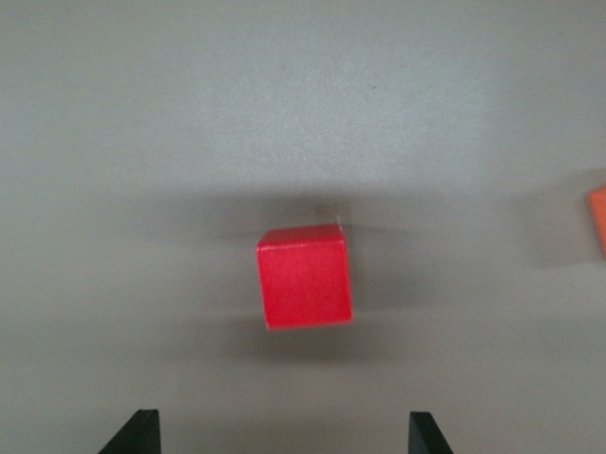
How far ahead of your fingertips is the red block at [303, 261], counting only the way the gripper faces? 7.6 cm.
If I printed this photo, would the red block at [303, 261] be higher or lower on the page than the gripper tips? Higher.
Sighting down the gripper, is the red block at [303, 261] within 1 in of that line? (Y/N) N.
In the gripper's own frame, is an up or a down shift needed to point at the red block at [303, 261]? Up.
